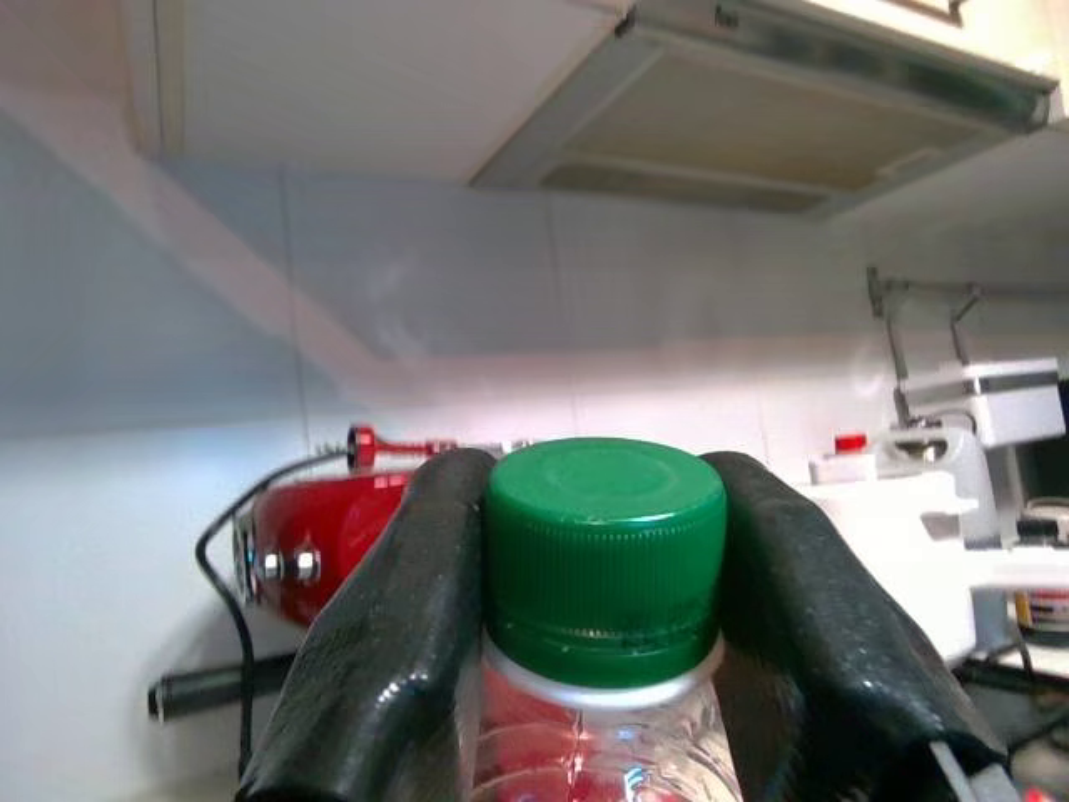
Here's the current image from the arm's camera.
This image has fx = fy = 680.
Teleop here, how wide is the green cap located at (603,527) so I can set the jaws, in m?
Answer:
My estimate is 0.025 meters.
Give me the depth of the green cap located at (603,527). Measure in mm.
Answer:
65 millimeters, roughly.
